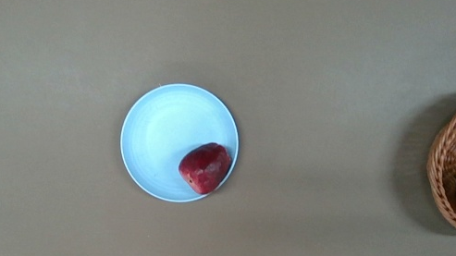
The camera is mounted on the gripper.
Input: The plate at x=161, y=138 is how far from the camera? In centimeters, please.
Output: Its depth is about 62.5 cm.
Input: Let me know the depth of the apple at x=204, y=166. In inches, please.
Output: It's roughly 22.1 in from the lens.
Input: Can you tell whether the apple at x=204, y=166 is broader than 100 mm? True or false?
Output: False
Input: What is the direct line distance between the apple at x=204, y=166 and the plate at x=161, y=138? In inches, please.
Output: About 4.3 in.
